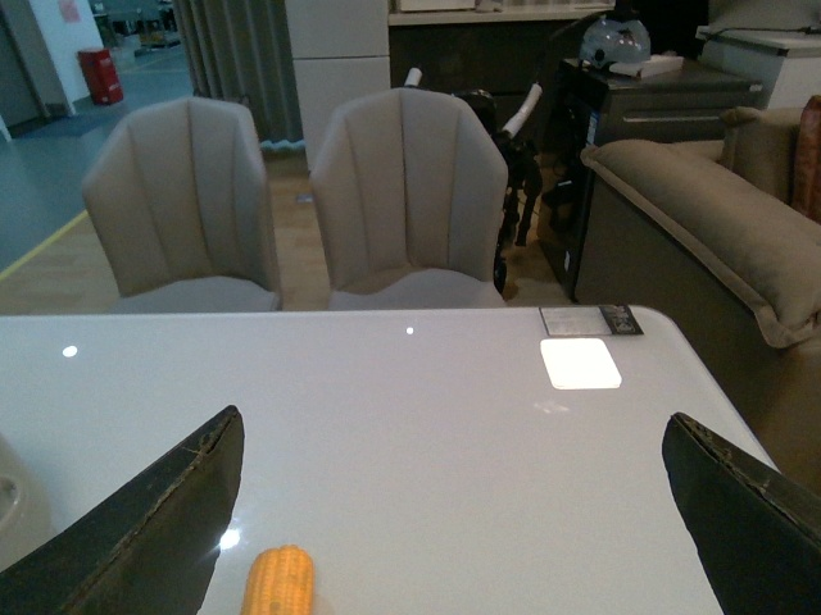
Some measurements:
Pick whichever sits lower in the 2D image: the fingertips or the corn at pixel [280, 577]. the corn at pixel [280, 577]
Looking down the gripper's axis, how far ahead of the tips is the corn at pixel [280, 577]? ~15.0 cm
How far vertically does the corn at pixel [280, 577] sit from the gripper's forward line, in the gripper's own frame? 28.6 cm down
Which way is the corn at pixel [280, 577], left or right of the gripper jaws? left
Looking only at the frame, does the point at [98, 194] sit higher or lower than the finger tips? higher
